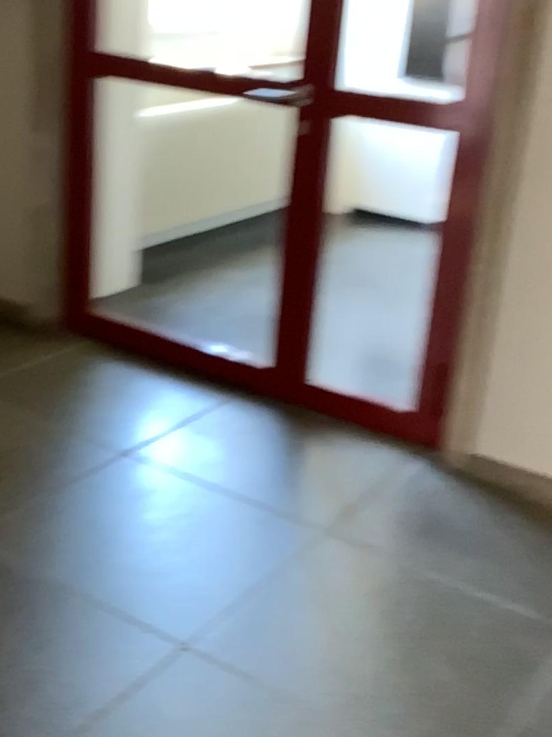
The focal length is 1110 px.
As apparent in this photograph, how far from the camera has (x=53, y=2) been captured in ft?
13.3

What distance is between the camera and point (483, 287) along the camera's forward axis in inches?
133

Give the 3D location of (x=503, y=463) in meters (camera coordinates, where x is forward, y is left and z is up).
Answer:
(3.47, -0.70, -0.29)

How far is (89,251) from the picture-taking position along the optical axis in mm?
4555

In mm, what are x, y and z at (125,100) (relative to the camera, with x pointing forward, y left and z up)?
(4383, 600, 1070)

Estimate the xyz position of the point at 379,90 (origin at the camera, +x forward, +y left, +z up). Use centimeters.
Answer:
(344, -32, 86)

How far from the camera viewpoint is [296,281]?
3.70 metres

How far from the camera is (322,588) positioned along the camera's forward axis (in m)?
2.82

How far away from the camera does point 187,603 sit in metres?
2.70

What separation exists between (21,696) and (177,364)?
1.93 meters

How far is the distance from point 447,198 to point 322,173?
477mm

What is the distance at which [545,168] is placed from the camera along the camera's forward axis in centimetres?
318

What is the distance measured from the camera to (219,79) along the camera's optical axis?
3.76m

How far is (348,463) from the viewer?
3.49 m
